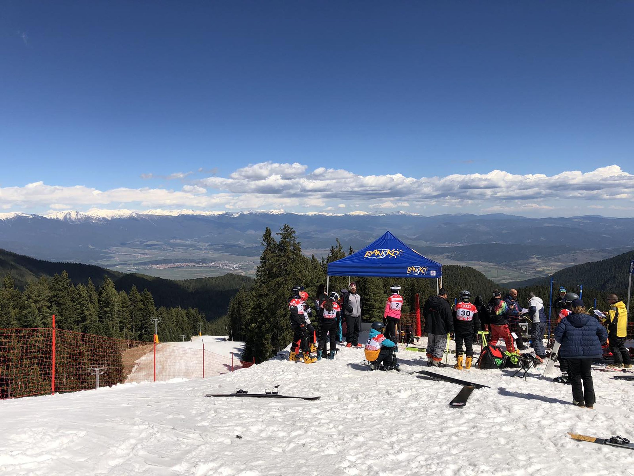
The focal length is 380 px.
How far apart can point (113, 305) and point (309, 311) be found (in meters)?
59.5

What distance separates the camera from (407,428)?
5.91 metres

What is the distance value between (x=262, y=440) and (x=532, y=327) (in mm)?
9272

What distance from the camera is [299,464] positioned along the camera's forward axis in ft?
15.1

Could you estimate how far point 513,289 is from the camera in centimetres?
1255

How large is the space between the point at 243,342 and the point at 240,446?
47546mm

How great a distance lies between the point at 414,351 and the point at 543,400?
5.70m

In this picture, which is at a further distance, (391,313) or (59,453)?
(391,313)

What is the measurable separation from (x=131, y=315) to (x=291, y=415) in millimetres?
70745

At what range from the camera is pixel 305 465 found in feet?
15.0

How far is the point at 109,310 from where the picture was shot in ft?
196

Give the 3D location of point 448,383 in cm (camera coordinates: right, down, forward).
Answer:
(298, 327, 848)

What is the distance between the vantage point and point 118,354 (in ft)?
110

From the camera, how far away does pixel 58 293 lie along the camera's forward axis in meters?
54.0

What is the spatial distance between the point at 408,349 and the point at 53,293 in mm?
58196

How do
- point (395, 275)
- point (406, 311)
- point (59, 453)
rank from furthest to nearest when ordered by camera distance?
point (406, 311), point (395, 275), point (59, 453)

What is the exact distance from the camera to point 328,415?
660 centimetres

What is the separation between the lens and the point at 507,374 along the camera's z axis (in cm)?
921

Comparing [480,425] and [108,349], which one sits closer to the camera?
[480,425]

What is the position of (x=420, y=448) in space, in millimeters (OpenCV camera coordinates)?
(1401, 2845, 5090)

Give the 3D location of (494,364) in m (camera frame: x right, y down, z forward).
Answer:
(4.64, 3.31, 9.87)

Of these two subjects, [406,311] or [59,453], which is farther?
[406,311]

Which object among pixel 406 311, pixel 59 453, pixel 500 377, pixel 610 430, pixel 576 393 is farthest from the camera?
pixel 406 311
